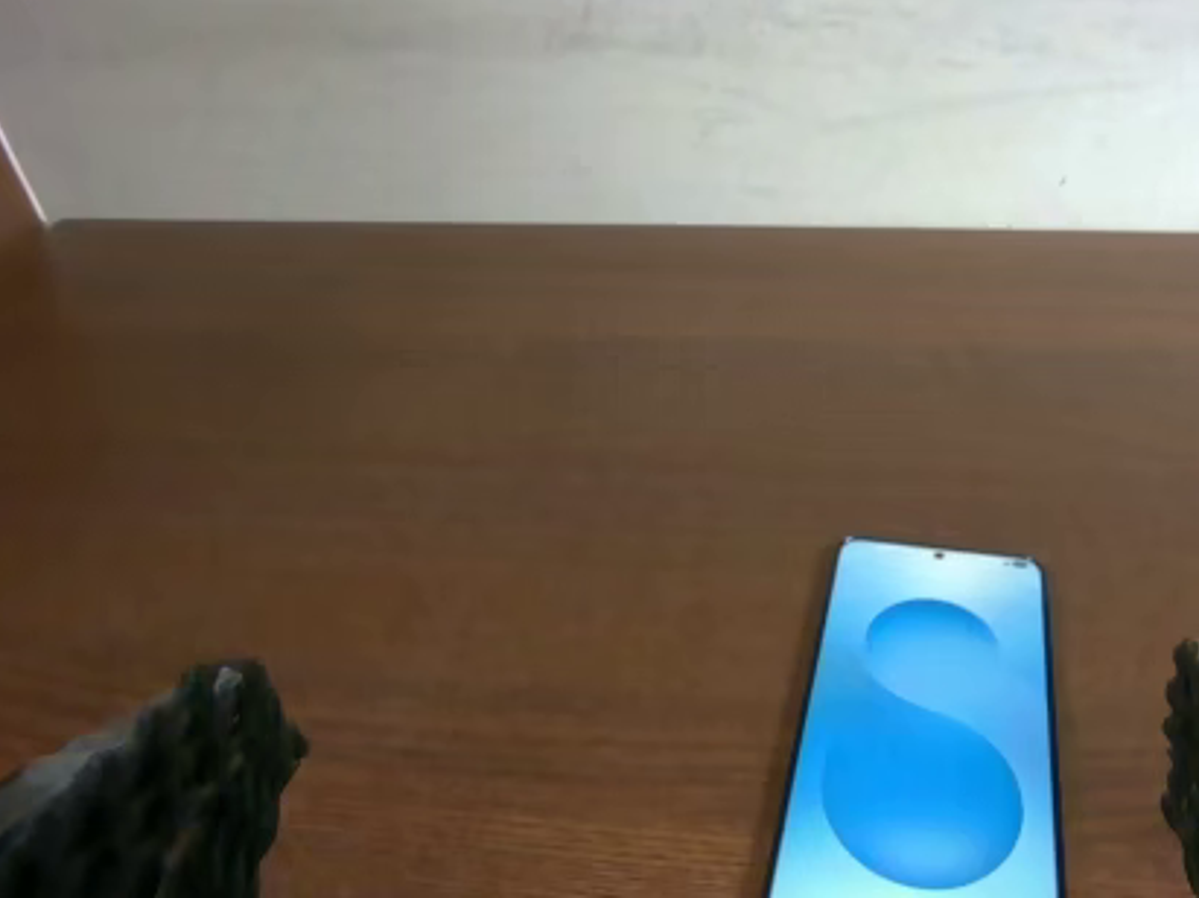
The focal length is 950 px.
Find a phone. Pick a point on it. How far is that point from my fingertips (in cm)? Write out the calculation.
Where the fingertips would meet: at (724, 710), depth ≈ 9.5 cm
Phone: at (923, 800), depth ≈ 25.7 cm
Forward = object depth − fingertip depth = 25.7 − 9.5 = 16.2 cm
Right of the fingertips ≈ 5.3 cm
Down from the fingertips ≈ 8.2 cm
Total distance = √(forward² + right² + down²) = √(16.2² + 5.3² + 8.2²) = 18.9 cm
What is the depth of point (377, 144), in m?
0.62
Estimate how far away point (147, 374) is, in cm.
47.3
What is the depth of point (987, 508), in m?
0.37
